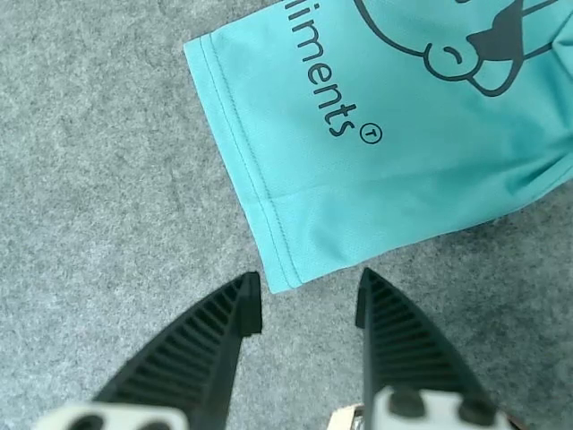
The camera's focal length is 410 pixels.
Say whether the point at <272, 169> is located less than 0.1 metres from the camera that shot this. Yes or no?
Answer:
no
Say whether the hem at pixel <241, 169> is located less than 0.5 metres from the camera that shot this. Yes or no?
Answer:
yes
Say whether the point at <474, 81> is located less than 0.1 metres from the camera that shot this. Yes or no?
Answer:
no
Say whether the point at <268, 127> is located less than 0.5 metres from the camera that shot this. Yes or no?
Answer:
yes
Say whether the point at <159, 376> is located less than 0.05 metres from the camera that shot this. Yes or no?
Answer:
no
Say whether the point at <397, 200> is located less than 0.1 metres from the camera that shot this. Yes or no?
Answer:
no
